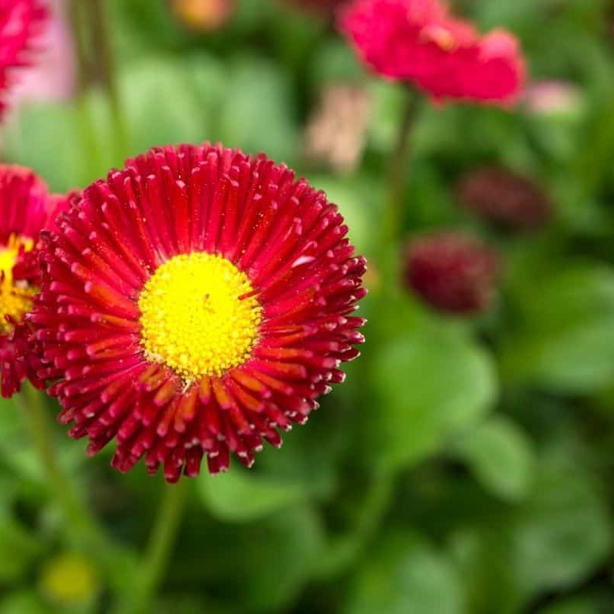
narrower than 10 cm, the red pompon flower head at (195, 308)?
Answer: Yes
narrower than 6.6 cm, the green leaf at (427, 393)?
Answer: Yes
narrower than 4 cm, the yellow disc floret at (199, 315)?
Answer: Yes
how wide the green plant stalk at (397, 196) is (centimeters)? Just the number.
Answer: 0.3
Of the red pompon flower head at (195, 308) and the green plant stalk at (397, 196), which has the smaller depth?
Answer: red pompon flower head
